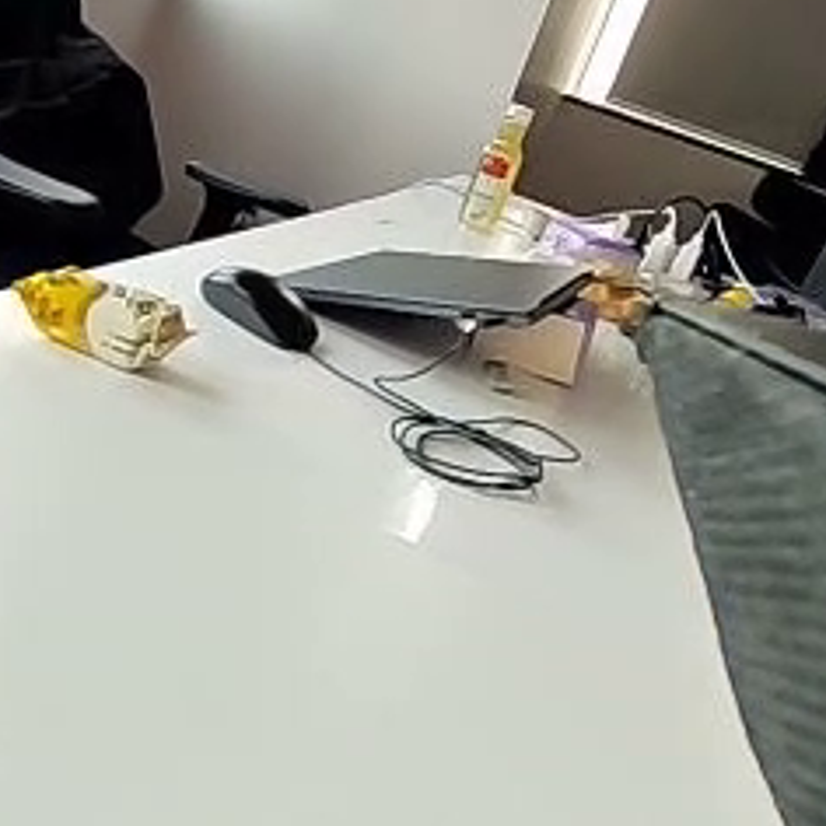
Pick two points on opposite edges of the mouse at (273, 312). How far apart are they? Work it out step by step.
Real size: about 9.1 cm
Opposite edges: (214, 273), (316, 341)
Size in the image = sqrt((316 - 214)^2 + (341 - 273)^2) = 123 px
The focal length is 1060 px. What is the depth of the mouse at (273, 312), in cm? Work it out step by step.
Depth = focal length * real size / size in the image = 1060 * 9.1 / 123 = 78.4 cm
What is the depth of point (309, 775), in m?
0.360
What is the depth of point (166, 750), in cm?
34.8
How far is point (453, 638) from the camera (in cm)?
47.4
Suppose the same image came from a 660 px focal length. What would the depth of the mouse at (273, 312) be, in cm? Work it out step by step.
Depth = focal length * real size / size in the image = 660 * 9.1 / 123 = 48.8 cm
